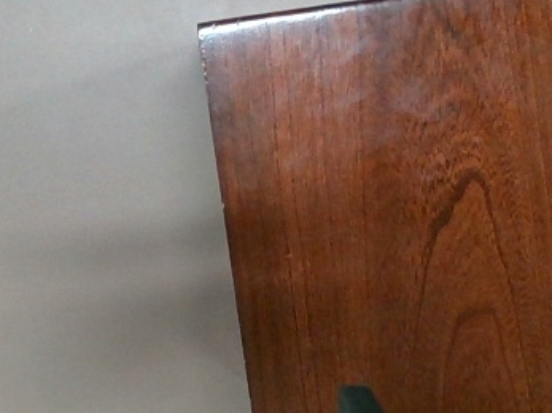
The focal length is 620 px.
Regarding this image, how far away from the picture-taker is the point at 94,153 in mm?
570

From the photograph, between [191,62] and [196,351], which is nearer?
[191,62]

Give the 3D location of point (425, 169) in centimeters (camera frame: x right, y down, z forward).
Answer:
(9.1, -2.4, 39.5)

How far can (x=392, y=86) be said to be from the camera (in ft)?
1.254

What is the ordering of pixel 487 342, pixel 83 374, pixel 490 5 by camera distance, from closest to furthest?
pixel 490 5
pixel 487 342
pixel 83 374

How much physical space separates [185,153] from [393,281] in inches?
10.05

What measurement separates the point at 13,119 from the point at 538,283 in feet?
1.488

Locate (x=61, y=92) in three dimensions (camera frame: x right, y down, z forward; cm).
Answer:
(-20.1, -10.6, 55.4)

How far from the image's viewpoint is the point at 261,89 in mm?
372

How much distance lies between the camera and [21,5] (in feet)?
1.749

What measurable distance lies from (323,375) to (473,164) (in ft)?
0.540

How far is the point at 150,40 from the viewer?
1.820 ft

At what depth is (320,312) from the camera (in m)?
0.406

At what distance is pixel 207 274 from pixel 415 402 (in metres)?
0.248

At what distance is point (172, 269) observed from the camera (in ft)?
1.976

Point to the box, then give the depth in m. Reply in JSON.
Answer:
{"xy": [430, 240], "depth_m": 0.405}

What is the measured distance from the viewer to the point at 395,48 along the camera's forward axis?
1.240 ft

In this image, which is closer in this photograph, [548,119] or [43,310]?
[548,119]
